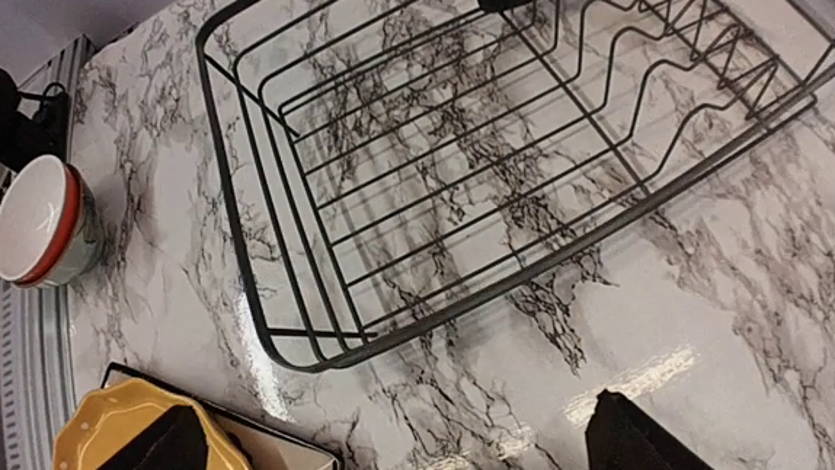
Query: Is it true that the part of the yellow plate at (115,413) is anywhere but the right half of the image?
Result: yes
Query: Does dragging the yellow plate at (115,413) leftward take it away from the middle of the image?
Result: yes
